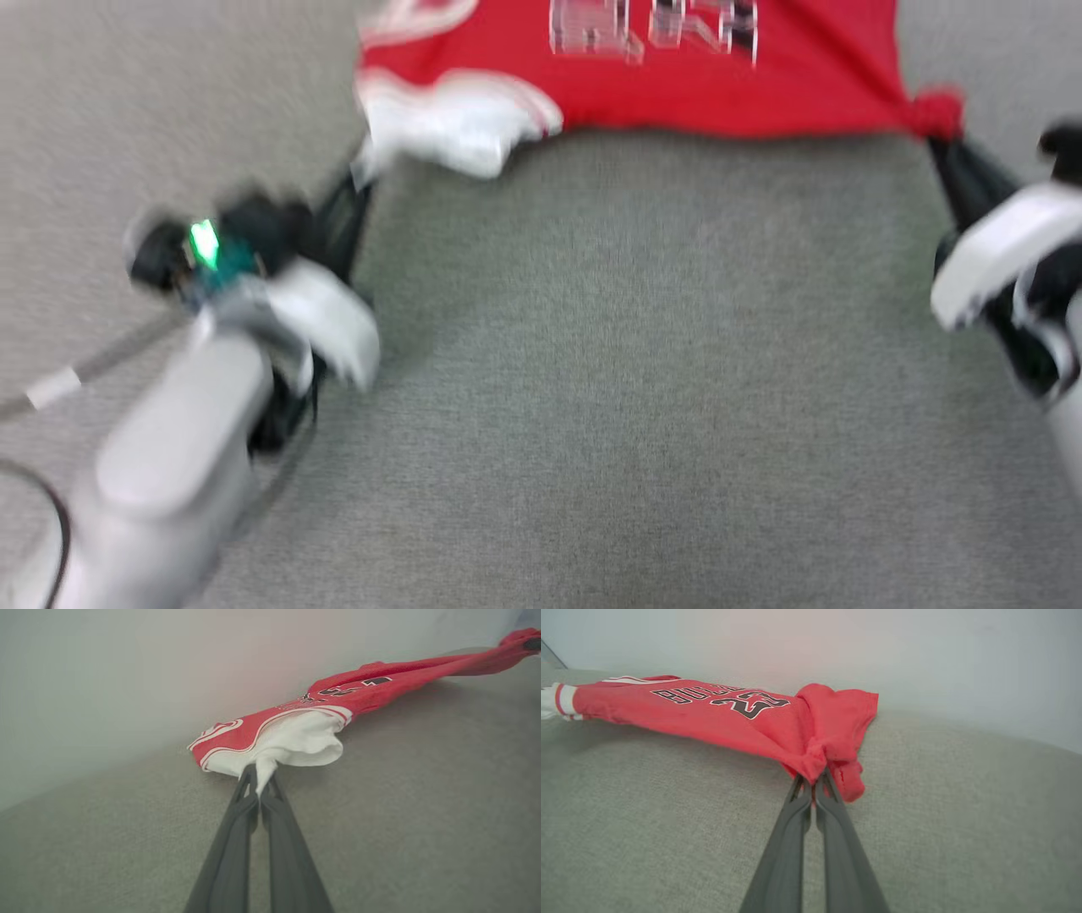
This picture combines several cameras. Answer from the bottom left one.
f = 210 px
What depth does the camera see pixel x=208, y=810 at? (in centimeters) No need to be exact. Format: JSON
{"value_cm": 21}

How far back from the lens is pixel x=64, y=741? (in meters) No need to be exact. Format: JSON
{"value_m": 0.37}

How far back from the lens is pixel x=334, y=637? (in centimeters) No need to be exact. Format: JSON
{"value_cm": 44}

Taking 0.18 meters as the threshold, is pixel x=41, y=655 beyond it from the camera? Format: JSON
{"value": true}

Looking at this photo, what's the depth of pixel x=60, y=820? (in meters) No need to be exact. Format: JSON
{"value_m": 0.24}

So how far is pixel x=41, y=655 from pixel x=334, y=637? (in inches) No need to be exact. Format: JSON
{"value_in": 20}

